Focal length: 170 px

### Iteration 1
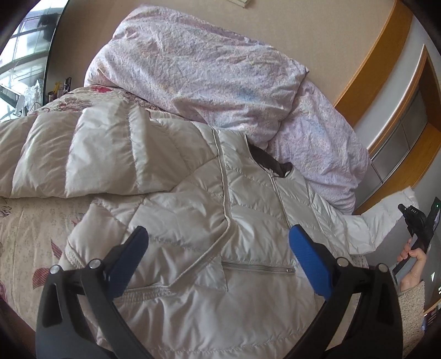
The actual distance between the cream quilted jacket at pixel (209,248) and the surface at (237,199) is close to 12 centimeters.
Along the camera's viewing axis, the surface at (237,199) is 27 centimeters out.

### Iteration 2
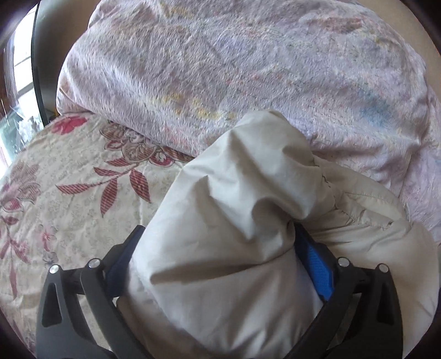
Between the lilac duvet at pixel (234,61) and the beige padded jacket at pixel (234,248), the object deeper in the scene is the lilac duvet.
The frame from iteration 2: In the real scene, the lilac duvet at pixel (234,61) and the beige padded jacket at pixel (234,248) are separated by 16 centimeters, point to point.
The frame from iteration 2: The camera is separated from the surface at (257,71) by 13 centimeters.

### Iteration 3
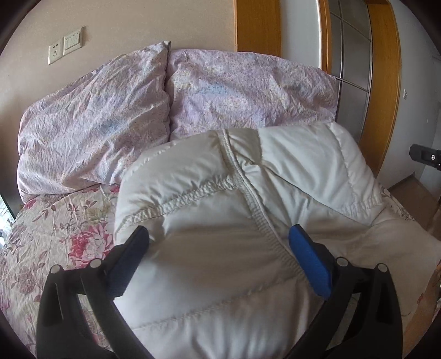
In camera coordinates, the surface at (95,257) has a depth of 20 centimeters.
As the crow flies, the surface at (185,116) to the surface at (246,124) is 14 centimeters.
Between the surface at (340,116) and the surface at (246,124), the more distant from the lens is the surface at (340,116).
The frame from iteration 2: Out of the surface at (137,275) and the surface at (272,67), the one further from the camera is the surface at (272,67).
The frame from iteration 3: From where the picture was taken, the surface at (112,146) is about 31 centimeters away.

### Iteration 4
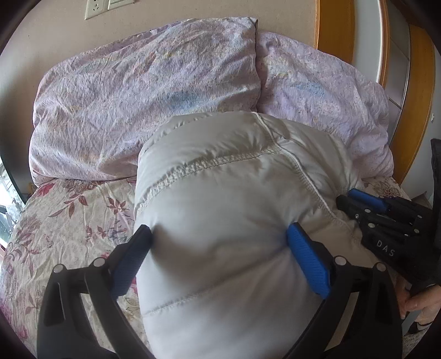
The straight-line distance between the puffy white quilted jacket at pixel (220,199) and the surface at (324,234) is 9 centimeters.
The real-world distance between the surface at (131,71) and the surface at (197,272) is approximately 33 centimeters.

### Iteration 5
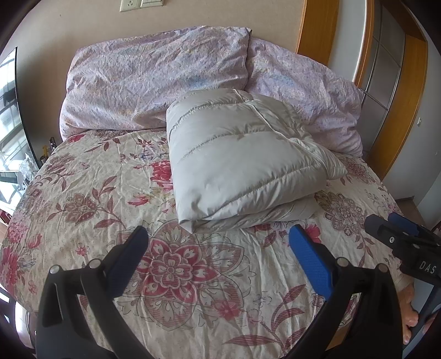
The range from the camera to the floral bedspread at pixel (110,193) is 26 centimeters.
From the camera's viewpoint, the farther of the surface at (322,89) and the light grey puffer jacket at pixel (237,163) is the surface at (322,89).
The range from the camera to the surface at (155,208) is 26 centimeters.
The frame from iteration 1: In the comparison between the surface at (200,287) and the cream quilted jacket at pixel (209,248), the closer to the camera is the surface at (200,287).
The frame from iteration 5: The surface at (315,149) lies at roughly 25 centimeters from the camera.
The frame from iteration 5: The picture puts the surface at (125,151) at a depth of 36 centimeters.
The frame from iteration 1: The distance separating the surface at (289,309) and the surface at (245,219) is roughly 13 centimeters.
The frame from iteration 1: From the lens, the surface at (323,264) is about 6 centimeters away.
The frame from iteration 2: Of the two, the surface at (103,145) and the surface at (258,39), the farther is the surface at (103,145).
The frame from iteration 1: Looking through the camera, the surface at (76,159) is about 15 centimeters away.
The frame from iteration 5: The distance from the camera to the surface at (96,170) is 29 centimeters.
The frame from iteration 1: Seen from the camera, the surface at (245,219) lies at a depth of 22 centimeters.
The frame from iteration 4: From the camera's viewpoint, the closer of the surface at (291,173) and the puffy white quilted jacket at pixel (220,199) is the puffy white quilted jacket at pixel (220,199).
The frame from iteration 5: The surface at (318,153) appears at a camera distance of 25 centimeters.
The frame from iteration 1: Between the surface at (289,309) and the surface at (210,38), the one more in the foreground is the surface at (289,309).
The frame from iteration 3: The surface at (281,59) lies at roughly 37 centimeters from the camera.
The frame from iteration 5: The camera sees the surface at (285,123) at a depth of 31 centimeters.
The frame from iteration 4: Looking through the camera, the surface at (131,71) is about 24 centimeters away.
